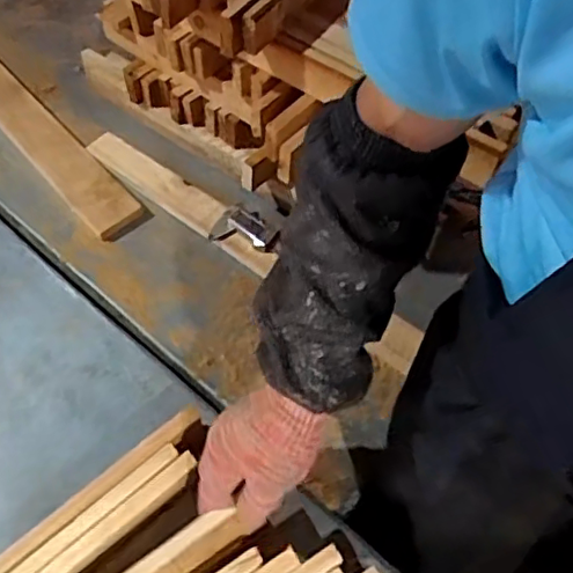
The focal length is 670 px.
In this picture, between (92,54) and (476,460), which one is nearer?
(476,460)

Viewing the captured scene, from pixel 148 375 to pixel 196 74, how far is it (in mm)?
374

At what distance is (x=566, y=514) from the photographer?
498mm

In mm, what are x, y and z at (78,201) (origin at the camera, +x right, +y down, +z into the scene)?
(-274, -111, 838)

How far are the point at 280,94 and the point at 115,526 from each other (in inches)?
18.06

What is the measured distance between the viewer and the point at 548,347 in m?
0.347

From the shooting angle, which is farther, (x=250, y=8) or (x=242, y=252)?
(x=242, y=252)

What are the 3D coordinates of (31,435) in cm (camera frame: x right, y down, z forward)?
(-26.4, 15.2, 68.1)

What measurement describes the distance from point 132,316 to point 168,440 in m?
0.180

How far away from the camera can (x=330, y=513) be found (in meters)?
0.668

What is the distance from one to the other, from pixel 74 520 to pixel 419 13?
507 mm

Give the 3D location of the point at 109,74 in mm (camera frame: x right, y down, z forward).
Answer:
(-264, -316, 937)

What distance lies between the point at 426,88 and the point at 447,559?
17.12 inches

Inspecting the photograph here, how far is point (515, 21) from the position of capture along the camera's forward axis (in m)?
0.261

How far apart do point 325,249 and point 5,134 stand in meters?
0.606

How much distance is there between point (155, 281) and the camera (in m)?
0.790

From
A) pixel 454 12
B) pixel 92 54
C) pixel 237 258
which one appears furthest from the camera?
pixel 92 54

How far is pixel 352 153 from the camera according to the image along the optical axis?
0.460 meters

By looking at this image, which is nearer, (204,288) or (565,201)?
(565,201)

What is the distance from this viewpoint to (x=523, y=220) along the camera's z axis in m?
0.391

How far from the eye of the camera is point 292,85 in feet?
2.369

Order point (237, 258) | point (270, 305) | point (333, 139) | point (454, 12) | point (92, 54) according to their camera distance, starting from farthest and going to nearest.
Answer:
point (92, 54) > point (237, 258) > point (270, 305) > point (333, 139) > point (454, 12)

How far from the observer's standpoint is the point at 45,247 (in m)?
0.807
